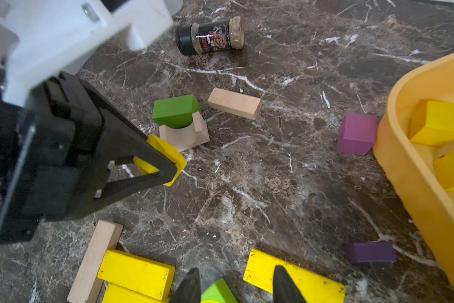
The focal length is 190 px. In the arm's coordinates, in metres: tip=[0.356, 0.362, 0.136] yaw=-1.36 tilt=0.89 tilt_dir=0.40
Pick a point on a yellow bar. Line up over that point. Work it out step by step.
Yellow bar: at (145, 276)
Where the gripper would land: (260, 266)
Gap right in the image ~ -0.128 m
Gap up in the image ~ -0.011 m
Image right, in the arm's axes = (cos(yaw), sin(yaw)) = (cos(-1.36), sin(-1.36)) = (0.209, -0.978)
Image up, in the arm's axes = (-sin(yaw), cos(yaw)) = (0.978, 0.209)
Move = gap right * image right + gap up * image up = -0.128 * (0.209, -0.978) + (-0.011) * (0.978, 0.209) = (-0.038, 0.123) m
Goal = tip + move = (0.356, 0.362) + (-0.038, 0.123) = (0.318, 0.485) m
Length of the move = sqrt((-0.038)**2 + 0.123**2) = 0.129 m
Lined up before moving (within 0.02 m)? 0.129 >= 0.02, so no
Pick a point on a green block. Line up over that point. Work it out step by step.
Green block: at (173, 111)
Where the gripper would land: (260, 266)
Gap right in the image ~ -0.109 m
Gap up in the image ~ 0.179 m
Image right, in the arm's axes = (cos(yaw), sin(yaw)) = (cos(-1.36), sin(-1.36)) = (0.209, -0.978)
Image up, in the arm's axes = (-sin(yaw), cos(yaw)) = (0.978, 0.209)
Move = gap right * image right + gap up * image up = -0.109 * (0.209, -0.978) + 0.179 * (0.978, 0.209) = (0.152, 0.144) m
Goal = tip + move = (0.356, 0.362) + (0.152, 0.144) = (0.508, 0.506) m
Length of the move = sqrt(0.152**2 + 0.144**2) = 0.209 m
Lined up before moving (within 0.02 m)? 0.209 >= 0.02, so no
